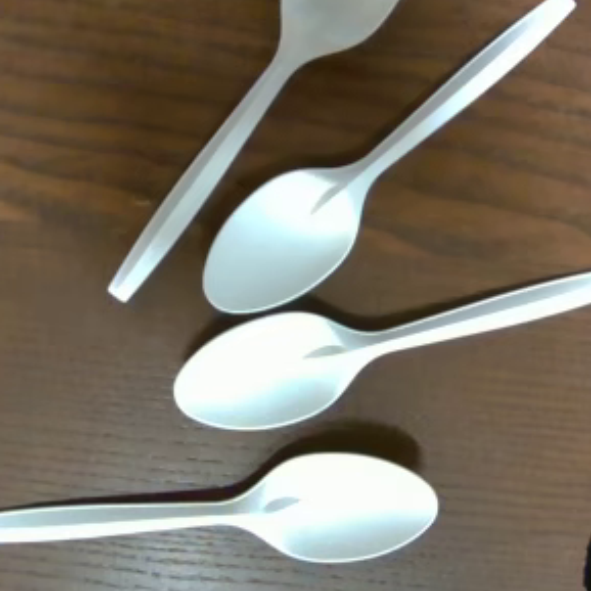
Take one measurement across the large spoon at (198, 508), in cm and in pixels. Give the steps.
Real size ~ 13.9 cm
Edges: (31, 508), (436, 508)
Size in pixels = 436 - 31 = 405 px
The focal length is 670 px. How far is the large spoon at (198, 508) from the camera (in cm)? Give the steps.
Distance from the camera = focal length * real size / size in pixels = 670 * 13.9 / 405 = 23.0 cm
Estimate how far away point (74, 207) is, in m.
0.230
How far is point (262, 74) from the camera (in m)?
0.230
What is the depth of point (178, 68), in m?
0.231
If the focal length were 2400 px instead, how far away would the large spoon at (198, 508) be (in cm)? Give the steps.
Distance from the camera = focal length * real size / size in pixels = 2400 * 13.9 / 405 = 82.4 cm
